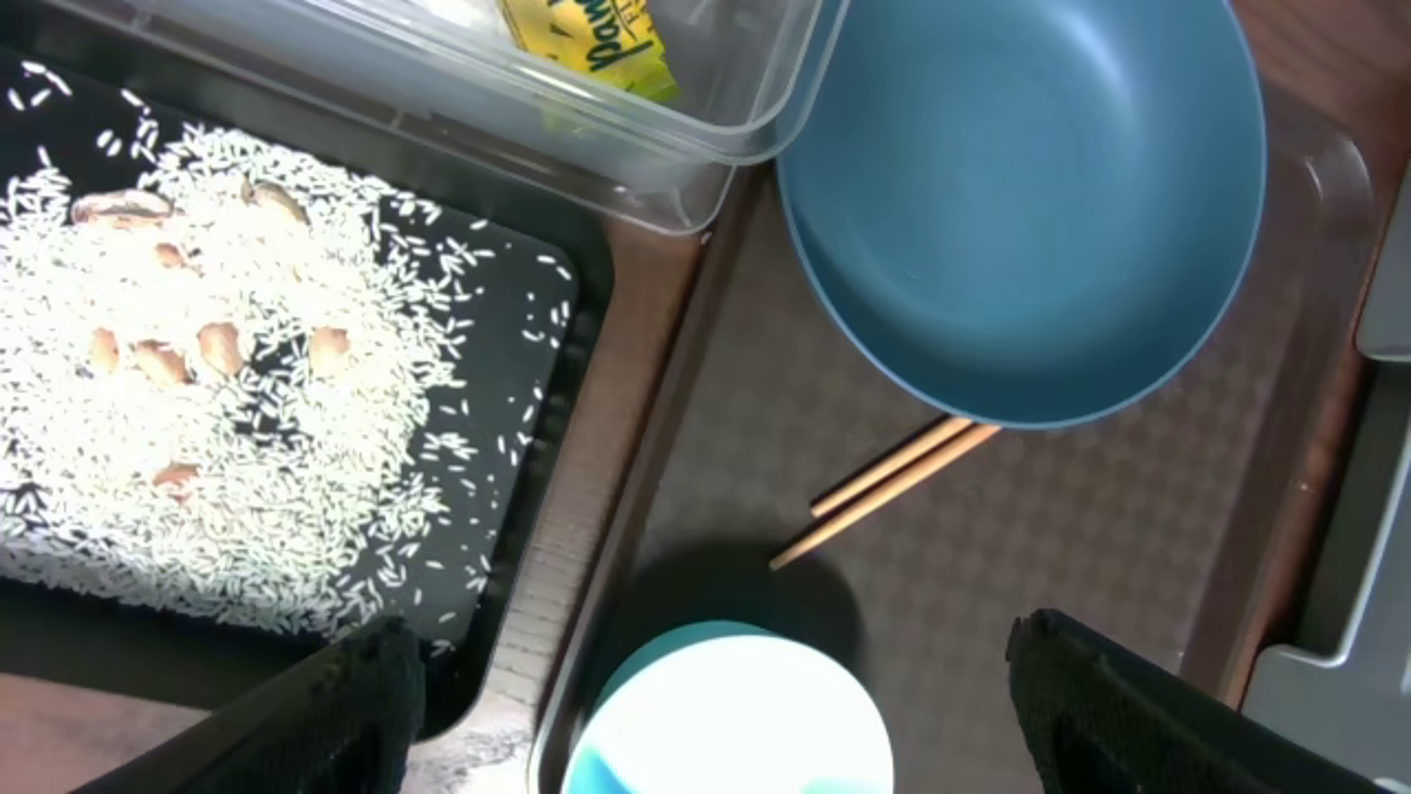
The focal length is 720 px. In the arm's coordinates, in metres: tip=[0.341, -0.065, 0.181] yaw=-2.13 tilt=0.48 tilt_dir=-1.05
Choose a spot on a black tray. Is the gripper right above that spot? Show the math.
Black tray: pixel (80, 640)
Going straight down, the gripper lands at: (593, 466)
Gap right in the picture: about -0.173 m
Gap up in the picture: about -0.056 m
Picture right, in the arm's axes = (cos(yaw), sin(yaw)) = (cos(-2.13), sin(-2.13)) = (-0.531, -0.848)
Picture up, in the arm's axes = (-sin(yaw), cos(yaw)) = (0.848, -0.531)
Move = gap right * picture right + gap up * picture up = -0.173 * (-0.531, -0.848) + (-0.056) * (0.848, -0.531) = (0.044, 0.176) m
New position = tip + move = (0.341, -0.065) + (0.044, 0.176) = (0.385, 0.111) m
Distance to move = sqrt(0.044^2 + 0.176^2) = 0.181 m
Lined up (within 0.02 m)? 0.181 >= 0.02, so no
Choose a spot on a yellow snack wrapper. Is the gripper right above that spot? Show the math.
Yellow snack wrapper: pixel (596, 34)
Going straight down, the gripper lands at: (593, 466)
Gap right in the picture: about -0.003 m
Gap up in the picture: about 0.149 m
Picture right, in the arm's axes = (cos(yaw), sin(yaw)) = (cos(-2.13), sin(-2.13)) = (-0.531, -0.848)
Picture up, in the arm's axes = (-sin(yaw), cos(yaw)) = (0.848, -0.531)
Move = gap right * picture right + gap up * picture up = -0.003 * (-0.531, -0.848) + 0.149 * (0.848, -0.531) = (0.128, -0.077) m
New position = tip + move = (0.341, -0.065) + (0.128, -0.077) = (0.469, -0.142) m
Distance to move = sqrt(0.128^2 + (-0.077)^2) = 0.149 m
Lined up (within 0.02 m)? 0.149 >= 0.02, so no
